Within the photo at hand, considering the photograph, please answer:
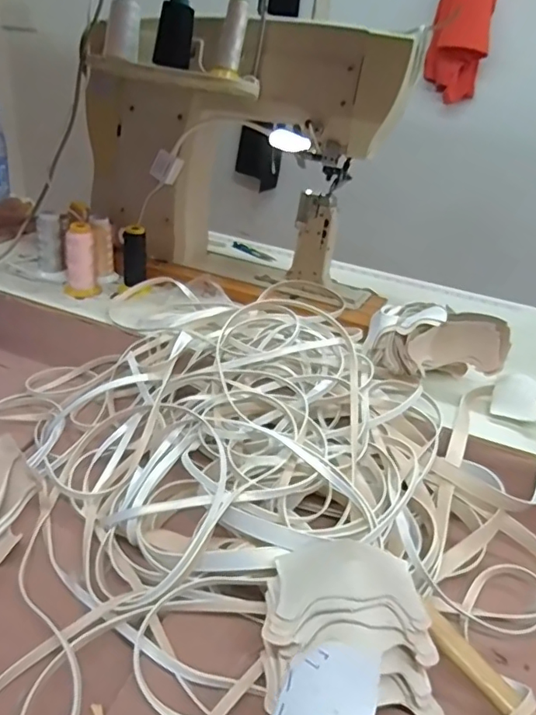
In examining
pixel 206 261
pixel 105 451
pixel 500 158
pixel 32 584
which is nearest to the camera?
pixel 32 584

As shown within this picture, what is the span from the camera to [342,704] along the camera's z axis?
29.2 cm

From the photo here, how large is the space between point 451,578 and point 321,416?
25.4 centimetres

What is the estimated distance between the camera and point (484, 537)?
623 mm

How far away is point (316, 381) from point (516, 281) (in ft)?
5.020

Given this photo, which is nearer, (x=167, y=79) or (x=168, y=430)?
(x=168, y=430)

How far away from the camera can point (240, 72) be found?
86.2 cm

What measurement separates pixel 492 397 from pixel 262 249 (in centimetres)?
63.0

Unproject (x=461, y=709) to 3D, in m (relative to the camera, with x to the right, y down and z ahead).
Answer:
(0.165, 0.299, 0.460)

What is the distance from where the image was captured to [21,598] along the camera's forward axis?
1.741ft

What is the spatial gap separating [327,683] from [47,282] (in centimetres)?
83.9

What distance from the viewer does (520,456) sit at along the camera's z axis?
2.282ft

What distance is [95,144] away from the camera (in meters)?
0.994

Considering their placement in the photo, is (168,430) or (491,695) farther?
(168,430)

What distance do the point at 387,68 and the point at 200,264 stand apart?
49.3 cm

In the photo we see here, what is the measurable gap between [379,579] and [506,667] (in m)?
0.191

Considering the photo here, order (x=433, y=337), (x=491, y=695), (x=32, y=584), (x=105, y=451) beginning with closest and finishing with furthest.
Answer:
(x=491, y=695)
(x=32, y=584)
(x=105, y=451)
(x=433, y=337)

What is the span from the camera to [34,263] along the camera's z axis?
1.013m

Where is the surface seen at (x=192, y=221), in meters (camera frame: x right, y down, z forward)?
(-0.149, -0.268, 1.063)

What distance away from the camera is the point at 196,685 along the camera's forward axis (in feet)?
1.496

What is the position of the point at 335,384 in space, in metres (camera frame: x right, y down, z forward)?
(0.091, 0.036, 0.723)

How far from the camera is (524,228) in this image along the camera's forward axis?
6.304ft

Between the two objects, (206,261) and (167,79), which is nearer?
(167,79)
